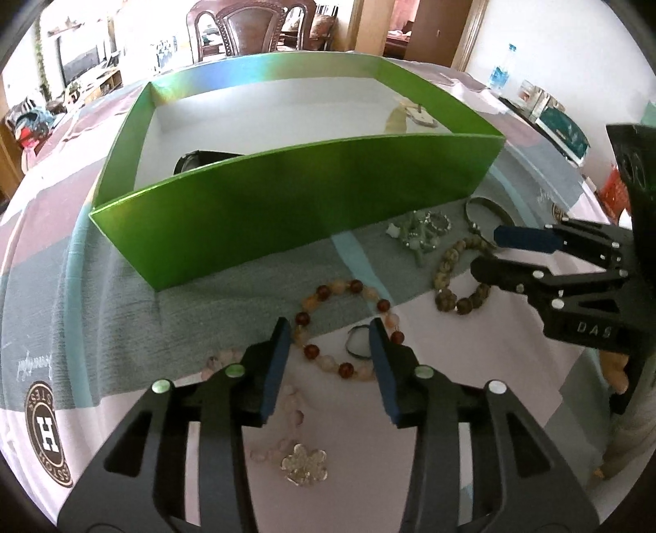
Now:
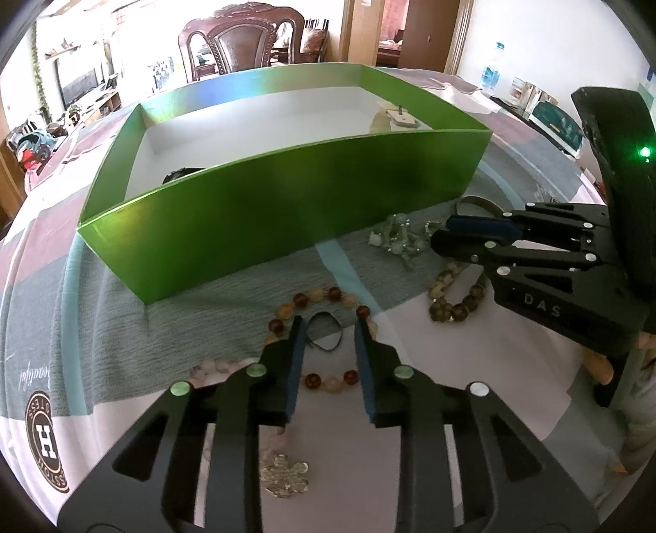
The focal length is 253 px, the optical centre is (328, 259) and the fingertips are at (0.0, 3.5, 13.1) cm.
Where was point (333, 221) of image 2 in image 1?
[349, 214]
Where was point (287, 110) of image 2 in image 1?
[300, 99]
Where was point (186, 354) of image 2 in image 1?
[197, 345]
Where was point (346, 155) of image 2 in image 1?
[363, 153]
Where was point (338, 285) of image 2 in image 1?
[357, 278]
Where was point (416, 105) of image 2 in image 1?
[434, 105]
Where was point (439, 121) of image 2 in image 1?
[457, 124]
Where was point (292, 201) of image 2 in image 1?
[308, 194]
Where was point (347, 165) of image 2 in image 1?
[364, 163]
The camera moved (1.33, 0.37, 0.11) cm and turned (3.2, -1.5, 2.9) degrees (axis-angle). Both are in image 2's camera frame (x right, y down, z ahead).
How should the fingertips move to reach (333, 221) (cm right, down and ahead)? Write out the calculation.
In image 1: (349, 214)
Lens distortion: small
With the camera's turn undone = (349, 214) rotated by (-3.2, 1.5, -2.9) degrees = (354, 227)
Shift in x = 354 − 333 = 21 px
Pixels from centre = 354 − 328 = 26 px
Depth = (focal length × move right − pixels from centre × move ahead) / shift = (253 × 1.33 − 26 × 0.11) / 21 = (336.49 − 2.86) / 21 = 333.63 / 21 = 15.9 cm
Right of the camera = (x − centre x) × depth / focal length = (333 − 328) × 15.9 / 253 = 0.3 cm
Down from the camera = (y − centre y) × depth / focal length = (221 − 259) × 15.9 / 253 = -2.4 cm
From the fingertips = (right, down, depth) − fingertips = (0.3, -2.4, 15.9) − (0.0, 3.5, 13.1) = (0.3, -5.9, 2.8) cm
Would the fingertips close on that exact spot? no
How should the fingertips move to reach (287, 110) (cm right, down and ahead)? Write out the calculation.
In image 1: (300, 99)
Lens distortion: significant, but it mostly cancels in the depth
With the camera's turn undone = (300, 99) rotated by (-3.2, 1.5, -2.9) degrees = (300, 120)
Shift in x = 300 − 287 = 13 px
Pixels from centre = 300 − 328 = -28 px
Depth = (focal length × move right − pixels from centre × move ahead) / shift = (253 × 1.33 − (-28) × 0.11) / 13 = (336.49 − (-3.08)) / 13 = 339.57 / 13 = 26.1 cm
Right of the camera ≈ -4.8 cm
Down from the camera ≈ -17.7 cm
From the fingertips = (right, down, depth) − fingertips = (-4.8, -17.7, 26.1) − (0.0, 3.5, 13.1) = (-4.8, -21.2, 13.0) cm
Would the fingertips close on that exact spot? no
